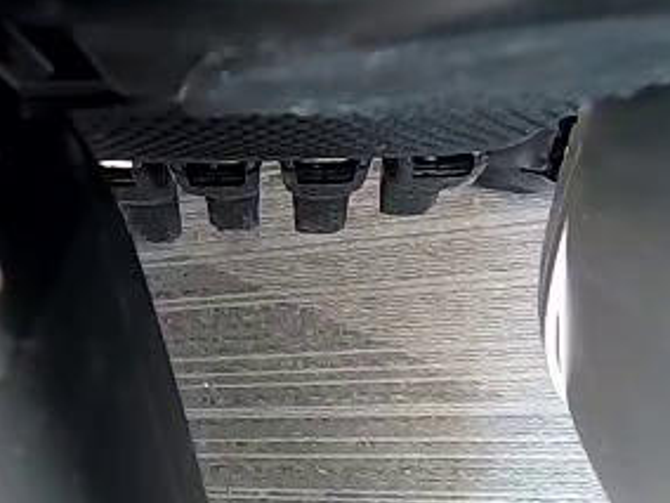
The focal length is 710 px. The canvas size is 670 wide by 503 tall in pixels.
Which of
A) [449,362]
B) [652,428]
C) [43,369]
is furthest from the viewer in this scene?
[449,362]

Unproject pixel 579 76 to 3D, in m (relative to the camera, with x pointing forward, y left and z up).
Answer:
(0.063, -0.020, 0.014)

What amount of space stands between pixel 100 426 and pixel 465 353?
661mm

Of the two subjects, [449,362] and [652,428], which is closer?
[652,428]

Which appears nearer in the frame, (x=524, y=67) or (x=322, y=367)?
(x=524, y=67)

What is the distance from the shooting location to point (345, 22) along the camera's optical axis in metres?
0.05

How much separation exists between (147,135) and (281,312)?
2.204 feet

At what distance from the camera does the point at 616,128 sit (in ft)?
0.26

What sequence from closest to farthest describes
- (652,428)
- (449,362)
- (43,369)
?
(43,369), (652,428), (449,362)

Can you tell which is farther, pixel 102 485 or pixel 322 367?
pixel 322 367

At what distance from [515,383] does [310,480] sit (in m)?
0.24

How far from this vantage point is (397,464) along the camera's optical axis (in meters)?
0.72

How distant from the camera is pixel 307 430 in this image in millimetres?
742

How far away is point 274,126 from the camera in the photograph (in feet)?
0.24

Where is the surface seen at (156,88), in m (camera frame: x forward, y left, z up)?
(0.063, 0.015, 0.014)

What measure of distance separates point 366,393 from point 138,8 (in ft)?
2.27

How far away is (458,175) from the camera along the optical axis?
11.9cm

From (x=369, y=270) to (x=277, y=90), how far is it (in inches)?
25.85

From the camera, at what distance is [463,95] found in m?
0.07

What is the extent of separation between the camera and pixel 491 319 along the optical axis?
2.267ft

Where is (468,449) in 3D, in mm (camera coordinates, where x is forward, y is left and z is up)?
(702, -133, -198)

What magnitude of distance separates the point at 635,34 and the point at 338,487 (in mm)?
731

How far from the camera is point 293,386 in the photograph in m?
0.74
